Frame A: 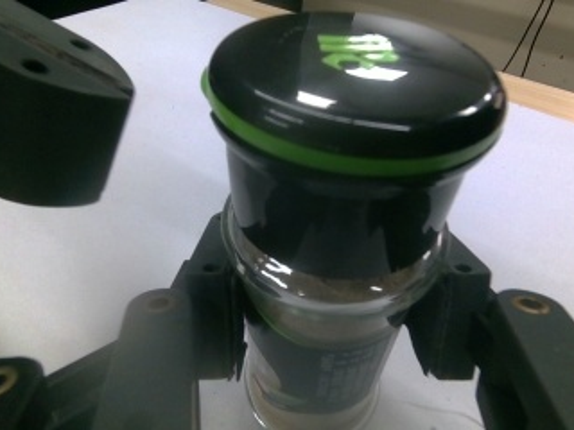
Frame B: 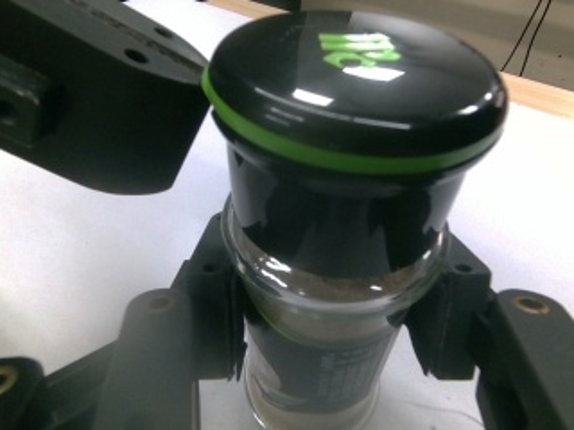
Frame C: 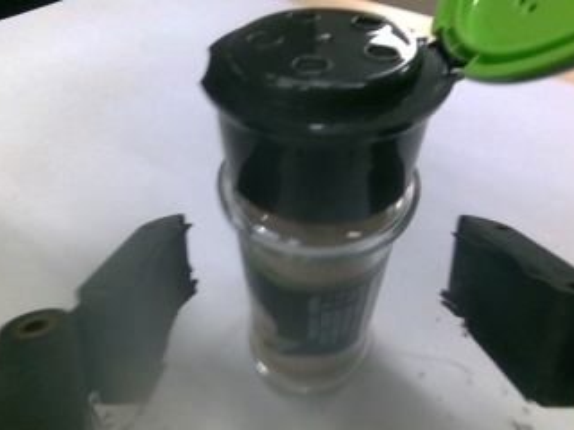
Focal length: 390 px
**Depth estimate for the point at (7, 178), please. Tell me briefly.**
Approximately 201 millimeters.

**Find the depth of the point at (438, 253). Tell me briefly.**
Somewhere near 163 millimeters.

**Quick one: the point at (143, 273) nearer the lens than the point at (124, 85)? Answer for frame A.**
no

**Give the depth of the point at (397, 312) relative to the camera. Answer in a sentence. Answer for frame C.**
That's 145 millimeters.

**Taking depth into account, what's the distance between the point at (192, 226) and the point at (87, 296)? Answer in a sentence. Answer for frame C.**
My estimate is 111 millimeters.

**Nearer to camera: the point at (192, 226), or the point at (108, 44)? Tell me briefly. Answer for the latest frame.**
Going with the point at (192, 226).

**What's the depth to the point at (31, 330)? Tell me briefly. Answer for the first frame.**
139 millimeters from the camera.

